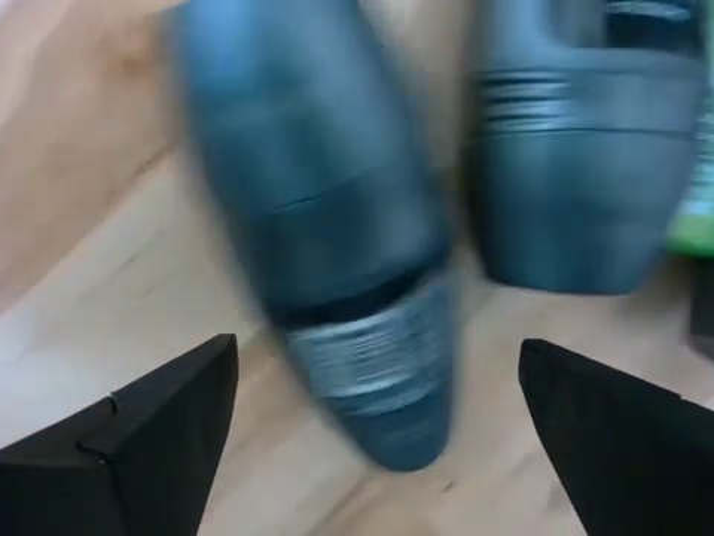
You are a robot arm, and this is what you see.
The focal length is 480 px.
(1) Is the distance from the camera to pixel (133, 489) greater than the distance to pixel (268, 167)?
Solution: no
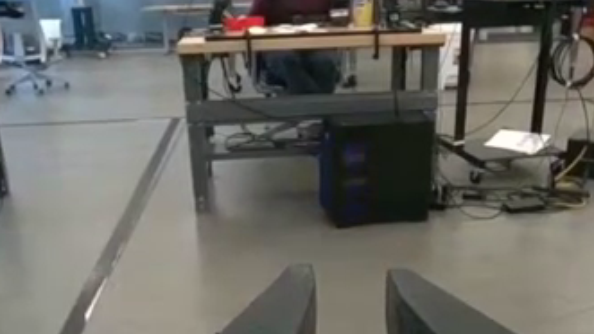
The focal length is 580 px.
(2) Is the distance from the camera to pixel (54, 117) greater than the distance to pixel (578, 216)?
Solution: yes
